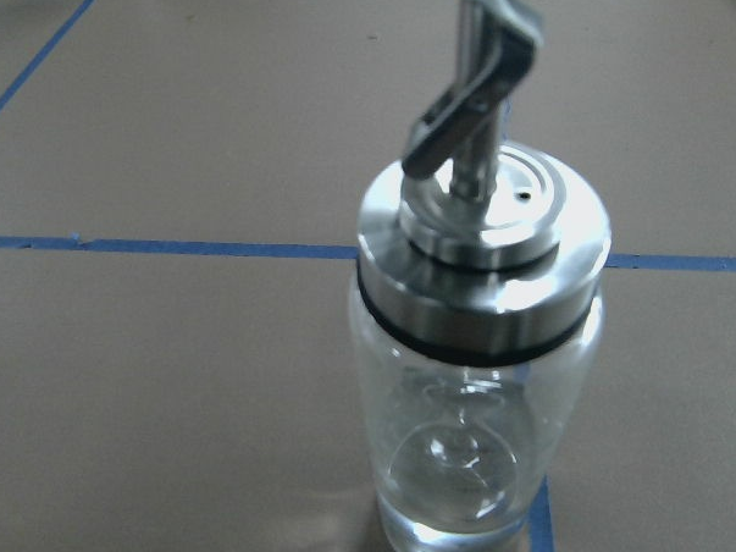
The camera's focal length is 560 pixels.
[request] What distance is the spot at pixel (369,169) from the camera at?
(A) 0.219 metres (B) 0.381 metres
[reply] B
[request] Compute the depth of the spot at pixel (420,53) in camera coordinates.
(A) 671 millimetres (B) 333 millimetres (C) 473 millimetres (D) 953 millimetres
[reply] C
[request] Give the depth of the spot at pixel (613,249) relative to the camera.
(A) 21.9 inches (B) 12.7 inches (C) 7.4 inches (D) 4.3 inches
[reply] B
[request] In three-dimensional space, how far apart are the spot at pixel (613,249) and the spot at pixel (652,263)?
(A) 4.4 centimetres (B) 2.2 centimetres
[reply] B
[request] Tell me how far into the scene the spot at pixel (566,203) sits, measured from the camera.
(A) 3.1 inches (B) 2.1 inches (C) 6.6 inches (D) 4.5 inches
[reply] D
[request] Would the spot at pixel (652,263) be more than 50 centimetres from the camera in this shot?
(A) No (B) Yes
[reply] A
